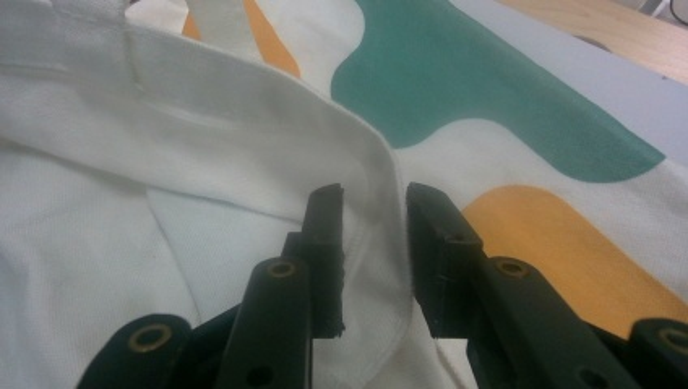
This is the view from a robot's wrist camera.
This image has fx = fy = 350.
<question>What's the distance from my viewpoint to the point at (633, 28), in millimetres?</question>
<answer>277 mm</answer>
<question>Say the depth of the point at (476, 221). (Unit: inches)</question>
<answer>5.7 in</answer>
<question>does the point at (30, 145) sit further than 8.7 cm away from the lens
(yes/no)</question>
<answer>yes</answer>
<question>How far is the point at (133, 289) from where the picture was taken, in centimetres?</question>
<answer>11.7 cm</answer>
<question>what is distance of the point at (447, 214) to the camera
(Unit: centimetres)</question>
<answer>8.6 cm</answer>
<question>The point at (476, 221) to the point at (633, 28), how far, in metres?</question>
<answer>0.262 m</answer>
